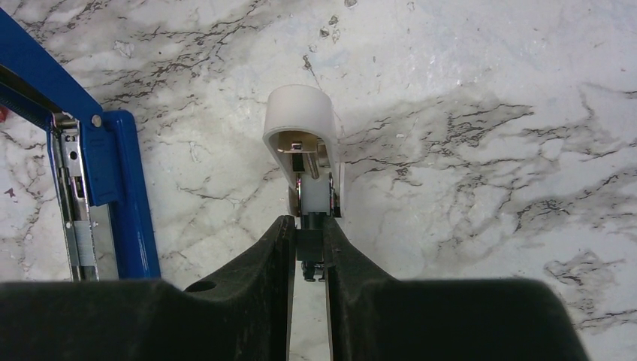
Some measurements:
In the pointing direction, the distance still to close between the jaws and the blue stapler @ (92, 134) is 4 cm.
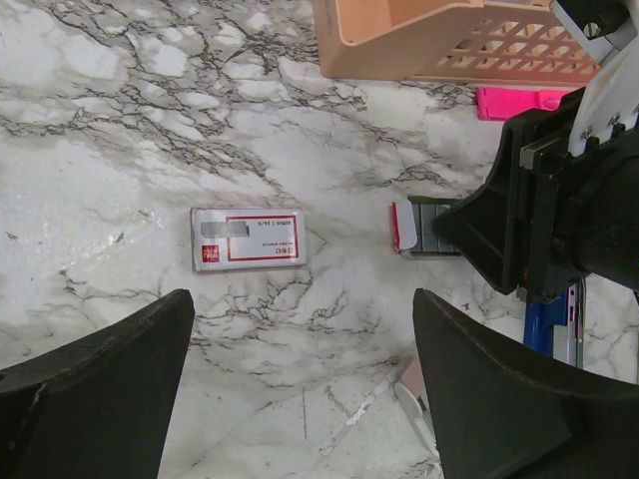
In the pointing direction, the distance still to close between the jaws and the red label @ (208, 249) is 8 cm.
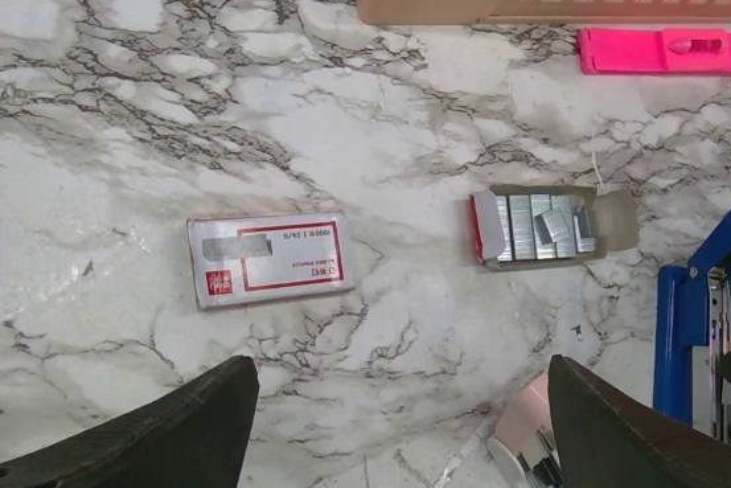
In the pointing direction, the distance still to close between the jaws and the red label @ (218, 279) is 8 cm.
